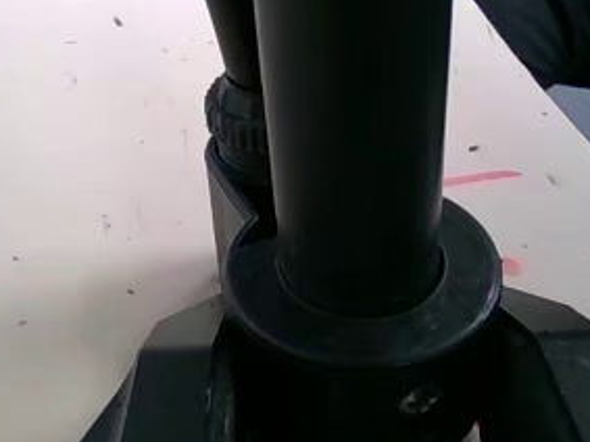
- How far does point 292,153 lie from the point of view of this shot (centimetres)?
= 7.0
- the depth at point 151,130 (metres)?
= 0.140
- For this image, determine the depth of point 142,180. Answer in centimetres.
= 13.1
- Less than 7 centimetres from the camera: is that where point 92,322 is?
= No
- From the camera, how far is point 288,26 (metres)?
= 0.063
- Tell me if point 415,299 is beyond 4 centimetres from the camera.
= Yes
